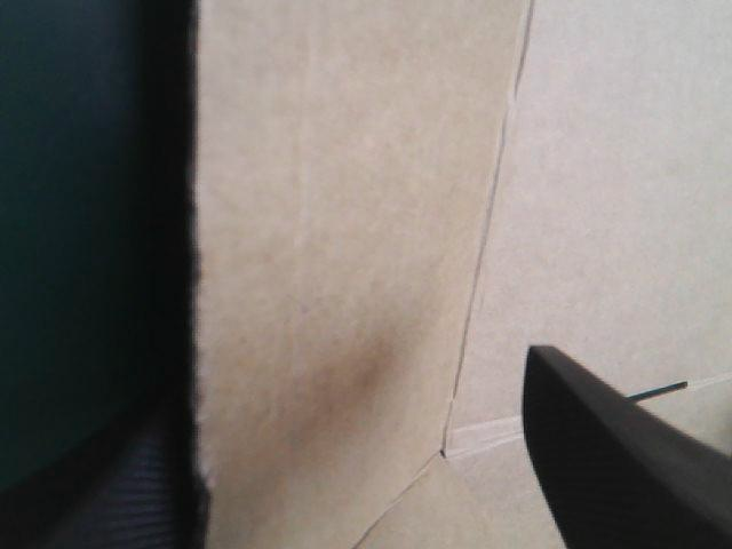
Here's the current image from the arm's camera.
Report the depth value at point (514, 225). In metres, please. about 0.172m
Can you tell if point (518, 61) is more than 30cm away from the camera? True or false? false
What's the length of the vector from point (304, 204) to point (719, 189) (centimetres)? about 17.7cm
